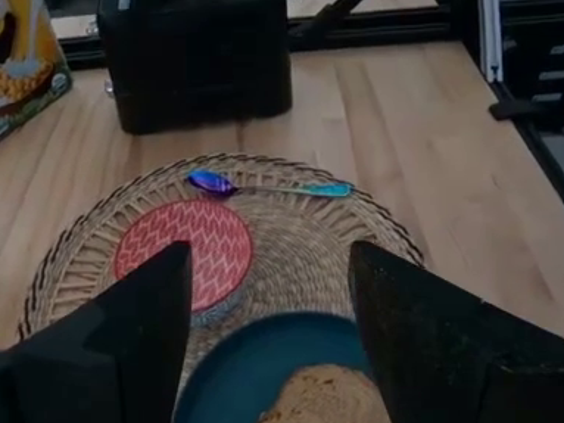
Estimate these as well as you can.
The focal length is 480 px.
Question: Compared with the small blue utensil at (208, 180), does the toast slice at (329, 413) need the focus ring turned more toward minimum focus?
[A] no [B] yes
Answer: B

Question: To slide the toast slice at (329, 413) until it touches the small blue utensil at (208, 180), which way, left or right, must the toast slice at (329, 413) be pushed as seen in the image?
[A] right [B] left
Answer: B

Question: Picture a shutter sliding up over the image from the bottom. Which gets covered first: the small blue utensil at (208, 180) or the toast slice at (329, 413)?
[A] the small blue utensil [B] the toast slice
Answer: B

Question: Which would be the incorrect pick if the instruction was 'take the one on the right in this view', the toast slice at (329, 413) or the small blue utensil at (208, 180)?
[A] the small blue utensil [B] the toast slice
Answer: A

